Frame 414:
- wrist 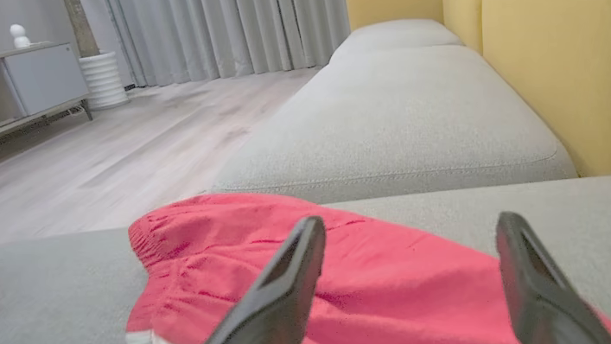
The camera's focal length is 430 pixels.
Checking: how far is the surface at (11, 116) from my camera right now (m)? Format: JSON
{"estimate_m": 2.65}

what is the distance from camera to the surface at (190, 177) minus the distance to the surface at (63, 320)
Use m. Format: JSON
{"estimate_m": 1.39}

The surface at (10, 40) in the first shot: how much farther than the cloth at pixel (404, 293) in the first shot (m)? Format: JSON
{"estimate_m": 2.78}

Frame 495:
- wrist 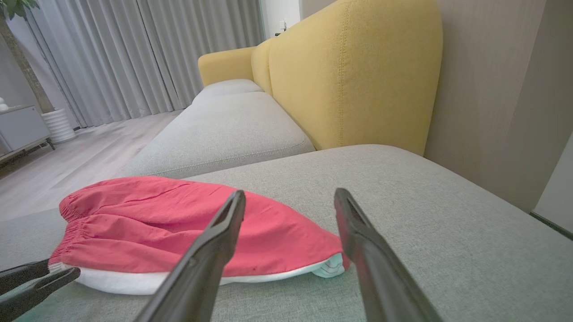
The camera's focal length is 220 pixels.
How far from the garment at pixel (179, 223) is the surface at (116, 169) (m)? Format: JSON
{"estimate_m": 1.70}

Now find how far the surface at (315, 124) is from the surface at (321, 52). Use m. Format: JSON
{"estimate_m": 0.21}

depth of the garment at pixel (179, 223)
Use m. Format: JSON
{"estimate_m": 0.24}

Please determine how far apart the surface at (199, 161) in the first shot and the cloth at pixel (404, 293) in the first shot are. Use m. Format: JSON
{"estimate_m": 1.75}

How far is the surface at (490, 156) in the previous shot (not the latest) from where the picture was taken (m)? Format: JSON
{"estimate_m": 0.56}

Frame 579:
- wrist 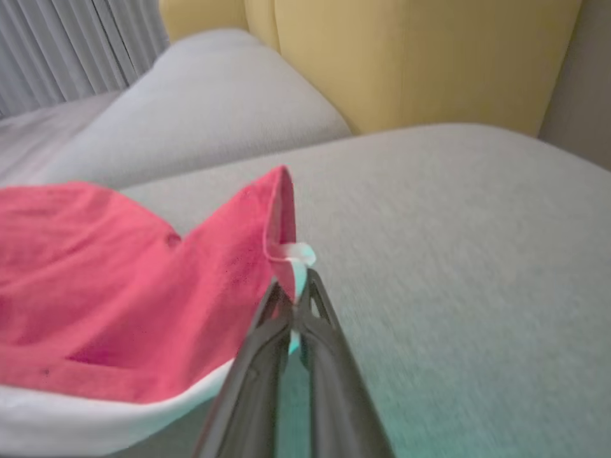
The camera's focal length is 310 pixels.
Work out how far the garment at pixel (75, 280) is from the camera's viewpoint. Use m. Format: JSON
{"estimate_m": 0.17}

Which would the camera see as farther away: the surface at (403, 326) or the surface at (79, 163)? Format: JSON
{"estimate": "surface at (79, 163)"}

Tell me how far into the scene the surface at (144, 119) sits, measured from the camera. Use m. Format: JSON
{"estimate_m": 0.60}

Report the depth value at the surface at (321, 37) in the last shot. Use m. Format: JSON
{"estimate_m": 0.76}

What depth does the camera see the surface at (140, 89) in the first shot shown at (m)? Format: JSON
{"estimate_m": 3.94}

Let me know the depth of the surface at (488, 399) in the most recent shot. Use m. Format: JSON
{"estimate_m": 0.13}

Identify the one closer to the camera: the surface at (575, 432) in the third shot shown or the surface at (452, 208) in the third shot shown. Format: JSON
{"estimate": "surface at (575, 432) in the third shot shown"}

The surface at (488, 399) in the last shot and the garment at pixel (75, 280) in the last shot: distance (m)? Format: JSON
{"estimate_m": 0.22}

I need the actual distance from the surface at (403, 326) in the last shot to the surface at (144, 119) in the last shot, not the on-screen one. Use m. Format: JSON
{"estimate_m": 0.62}

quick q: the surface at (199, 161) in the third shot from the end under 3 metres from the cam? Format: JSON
{"estimate": true}

